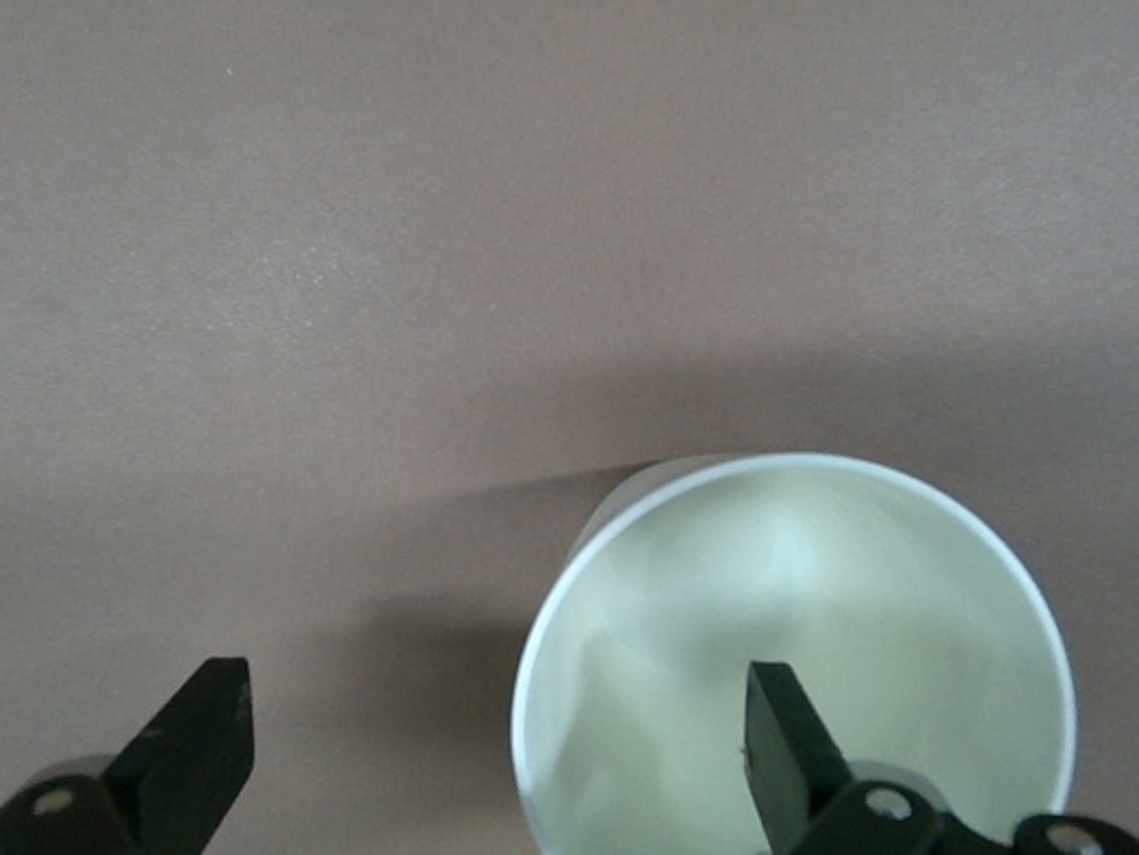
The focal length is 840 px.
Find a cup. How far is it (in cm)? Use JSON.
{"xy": [827, 565], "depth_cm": 19.0}
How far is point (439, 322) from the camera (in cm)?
19.6
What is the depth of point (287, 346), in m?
0.197
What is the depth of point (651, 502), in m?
0.142
